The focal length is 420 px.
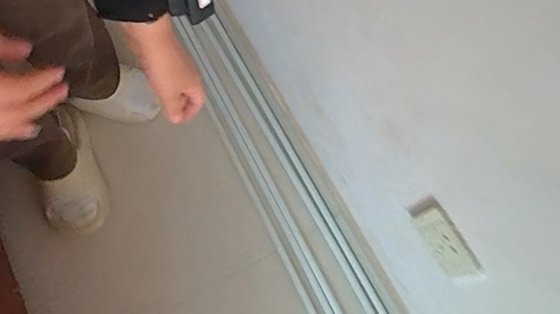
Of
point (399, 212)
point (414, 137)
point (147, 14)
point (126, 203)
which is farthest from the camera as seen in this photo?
point (126, 203)

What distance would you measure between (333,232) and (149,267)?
0.387 meters

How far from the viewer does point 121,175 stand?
90.4 cm

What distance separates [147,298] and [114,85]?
0.429 metres

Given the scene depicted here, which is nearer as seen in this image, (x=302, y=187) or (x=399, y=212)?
(x=399, y=212)

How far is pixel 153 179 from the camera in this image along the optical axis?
0.908 meters

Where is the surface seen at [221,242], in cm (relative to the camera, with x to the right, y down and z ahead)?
(-12.4, 18.2, 89.1)

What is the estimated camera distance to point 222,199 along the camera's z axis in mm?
902

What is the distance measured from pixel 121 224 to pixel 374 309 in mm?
546

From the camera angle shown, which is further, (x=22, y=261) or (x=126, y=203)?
(x=126, y=203)

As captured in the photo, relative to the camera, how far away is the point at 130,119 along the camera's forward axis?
2.887 feet

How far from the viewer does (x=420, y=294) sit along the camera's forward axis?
670mm

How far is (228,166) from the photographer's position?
908 mm

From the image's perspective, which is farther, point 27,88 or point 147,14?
point 147,14

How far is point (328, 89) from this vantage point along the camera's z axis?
0.654m

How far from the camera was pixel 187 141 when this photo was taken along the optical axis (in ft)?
3.000

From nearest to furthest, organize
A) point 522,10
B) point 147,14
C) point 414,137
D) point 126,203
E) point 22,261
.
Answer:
point 522,10 < point 147,14 < point 414,137 < point 22,261 < point 126,203

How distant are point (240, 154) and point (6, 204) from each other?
46.0 centimetres

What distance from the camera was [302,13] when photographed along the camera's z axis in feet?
2.049

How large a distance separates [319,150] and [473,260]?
371mm

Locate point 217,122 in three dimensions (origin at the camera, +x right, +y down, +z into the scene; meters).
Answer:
(-0.139, -0.077, 0.931)

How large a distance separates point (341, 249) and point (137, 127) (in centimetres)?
50.7

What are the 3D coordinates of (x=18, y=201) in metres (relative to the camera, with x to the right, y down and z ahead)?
(-0.504, 0.086, 0.815)
